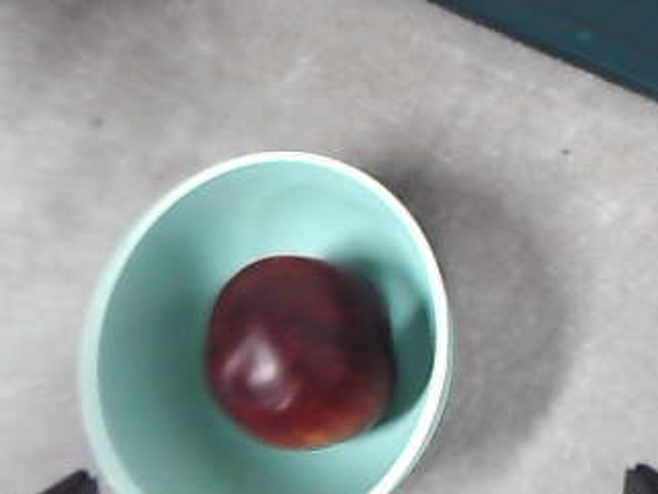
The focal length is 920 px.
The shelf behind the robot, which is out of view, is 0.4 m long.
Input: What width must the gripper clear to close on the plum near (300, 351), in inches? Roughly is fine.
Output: 2
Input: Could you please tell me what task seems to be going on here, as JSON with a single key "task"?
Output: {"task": "putting a round dark red fruit into a mint-green container or taking it out"}
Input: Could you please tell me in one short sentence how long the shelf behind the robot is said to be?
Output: The shelf behind the robot is said to be 0.4 m long.
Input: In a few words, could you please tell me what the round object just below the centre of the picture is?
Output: A dark red fruit
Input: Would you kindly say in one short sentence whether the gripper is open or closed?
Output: The gripper appears to be open, with its tips far apart at the bottom corners.
